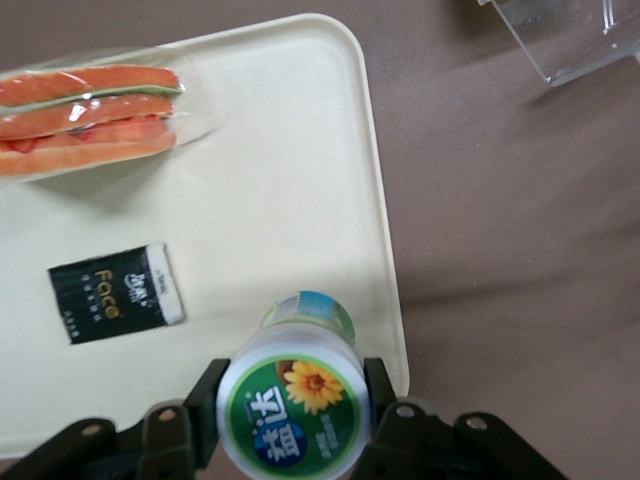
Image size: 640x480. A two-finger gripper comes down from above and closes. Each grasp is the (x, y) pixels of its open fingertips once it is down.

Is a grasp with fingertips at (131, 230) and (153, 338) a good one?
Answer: Yes

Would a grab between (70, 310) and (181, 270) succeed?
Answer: Yes

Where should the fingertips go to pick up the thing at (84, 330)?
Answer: [[110, 237], [139, 341]]

